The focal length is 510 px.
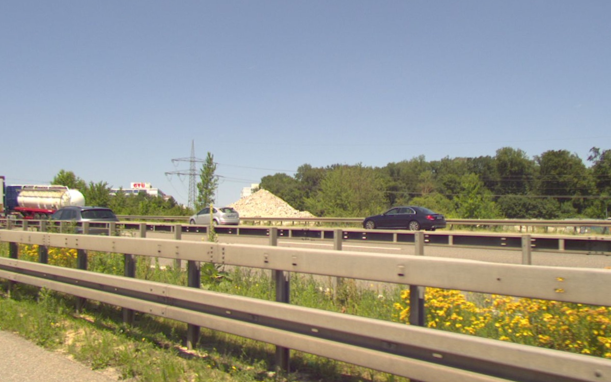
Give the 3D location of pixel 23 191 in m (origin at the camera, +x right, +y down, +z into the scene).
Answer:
(-24.30, 0.07, 44.56)

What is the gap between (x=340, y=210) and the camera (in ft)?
213

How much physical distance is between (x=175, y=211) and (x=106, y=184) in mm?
23226

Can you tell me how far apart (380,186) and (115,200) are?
36.9m

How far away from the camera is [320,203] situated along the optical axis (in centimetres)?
6924

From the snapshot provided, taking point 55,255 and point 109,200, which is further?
point 109,200

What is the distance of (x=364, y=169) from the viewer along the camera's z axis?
2893 inches

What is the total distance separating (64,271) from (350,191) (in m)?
57.5

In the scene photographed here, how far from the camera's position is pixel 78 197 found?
37281 mm

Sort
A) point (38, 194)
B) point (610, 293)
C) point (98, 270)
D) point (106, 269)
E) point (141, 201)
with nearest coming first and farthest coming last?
point (610, 293) < point (106, 269) < point (98, 270) < point (38, 194) < point (141, 201)

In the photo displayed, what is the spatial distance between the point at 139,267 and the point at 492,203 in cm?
4482

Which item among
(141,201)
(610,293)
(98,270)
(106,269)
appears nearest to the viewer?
(610,293)

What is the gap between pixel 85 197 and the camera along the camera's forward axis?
37.6 m

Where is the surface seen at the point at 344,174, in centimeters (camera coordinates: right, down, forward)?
(540, -215, 6870)

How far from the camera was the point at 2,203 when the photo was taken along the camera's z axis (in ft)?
125

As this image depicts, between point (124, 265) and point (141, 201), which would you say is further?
point (141, 201)

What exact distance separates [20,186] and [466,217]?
37803mm

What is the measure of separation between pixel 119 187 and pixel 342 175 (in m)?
31.7

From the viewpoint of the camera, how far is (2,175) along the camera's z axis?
38.3 metres

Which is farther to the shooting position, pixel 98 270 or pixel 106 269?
pixel 98 270

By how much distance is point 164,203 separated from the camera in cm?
6254

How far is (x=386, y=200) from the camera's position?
7235cm

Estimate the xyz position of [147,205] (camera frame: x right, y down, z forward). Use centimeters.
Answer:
(-2042, 182, 6660)
